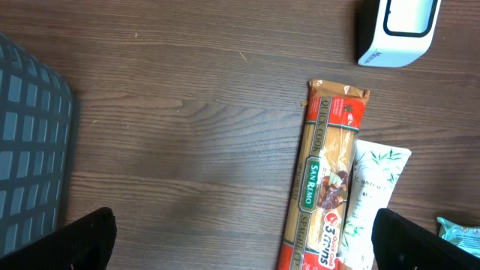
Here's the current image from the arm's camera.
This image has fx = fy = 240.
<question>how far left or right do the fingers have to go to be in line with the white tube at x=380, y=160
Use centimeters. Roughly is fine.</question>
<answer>right 21cm</answer>
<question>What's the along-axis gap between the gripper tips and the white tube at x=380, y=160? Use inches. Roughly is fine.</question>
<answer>9in</answer>
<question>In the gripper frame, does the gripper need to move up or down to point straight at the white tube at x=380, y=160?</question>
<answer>down</answer>
